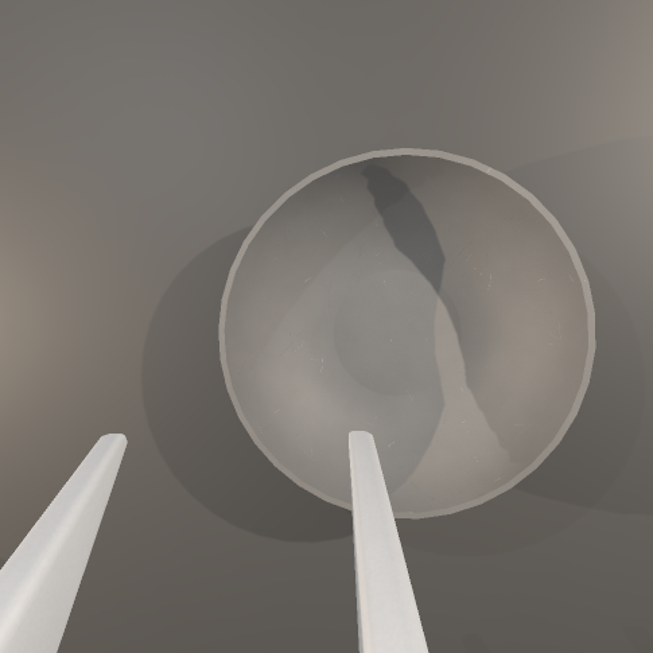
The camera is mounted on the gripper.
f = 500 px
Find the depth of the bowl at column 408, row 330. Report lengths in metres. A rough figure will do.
0.28 m
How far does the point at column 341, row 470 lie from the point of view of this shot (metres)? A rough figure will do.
0.26 m
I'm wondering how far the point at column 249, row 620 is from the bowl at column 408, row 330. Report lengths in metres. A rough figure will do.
0.20 m
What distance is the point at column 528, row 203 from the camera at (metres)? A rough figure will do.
0.23 m
